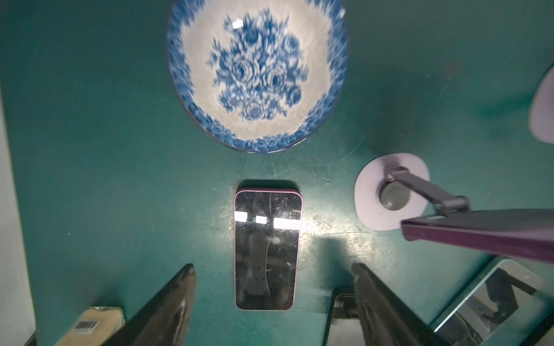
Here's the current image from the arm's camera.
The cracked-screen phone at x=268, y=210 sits 4.3 in from the gripper's fingertips.
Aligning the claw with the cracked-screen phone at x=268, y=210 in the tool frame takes 0.2 in left and 1.7 in down.
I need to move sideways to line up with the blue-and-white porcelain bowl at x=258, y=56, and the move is 0.5 in left.
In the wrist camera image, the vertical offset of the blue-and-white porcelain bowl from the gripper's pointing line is 3.6 in up.
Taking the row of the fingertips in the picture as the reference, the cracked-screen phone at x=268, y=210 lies above it.
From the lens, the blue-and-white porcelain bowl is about 6.6 in away.
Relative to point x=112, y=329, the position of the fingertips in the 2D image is higher.
